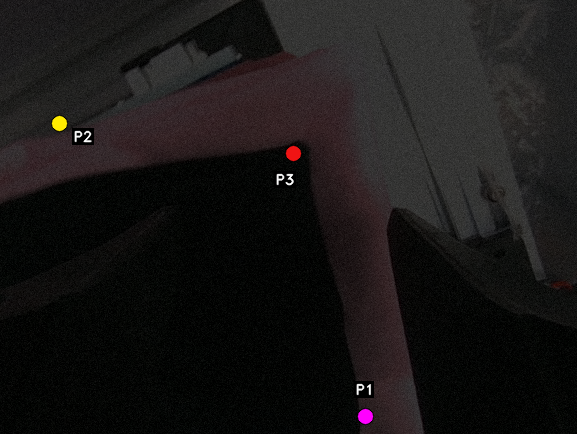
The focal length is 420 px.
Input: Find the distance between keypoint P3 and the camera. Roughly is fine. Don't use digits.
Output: seventeen centimetres
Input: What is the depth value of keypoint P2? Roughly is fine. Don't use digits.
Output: twenty-seven centimetres
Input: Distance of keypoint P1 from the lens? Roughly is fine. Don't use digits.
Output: twenty centimetres
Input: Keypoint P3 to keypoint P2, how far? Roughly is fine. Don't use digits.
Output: eighteen centimetres
